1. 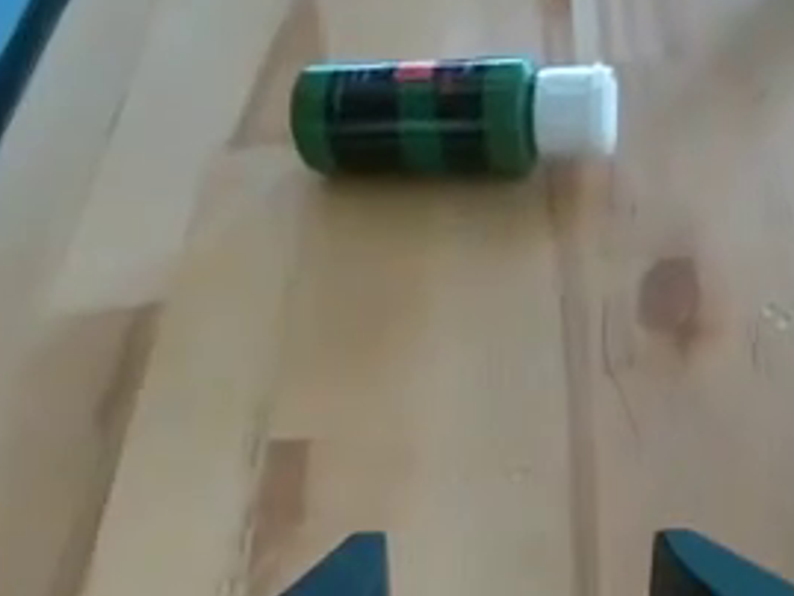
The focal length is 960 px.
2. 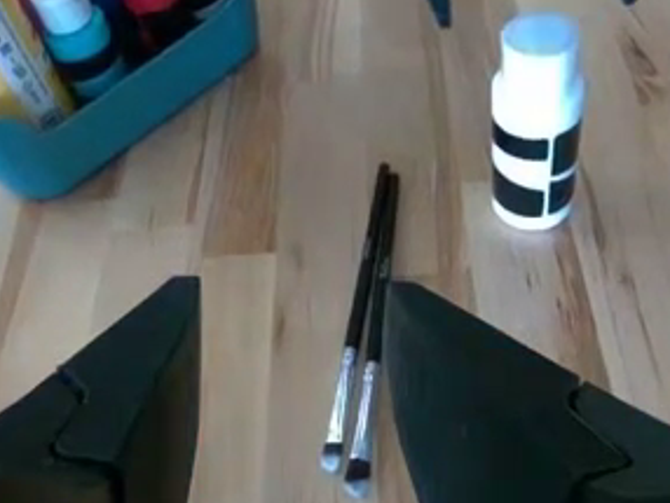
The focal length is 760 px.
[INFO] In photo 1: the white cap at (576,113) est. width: 1 in
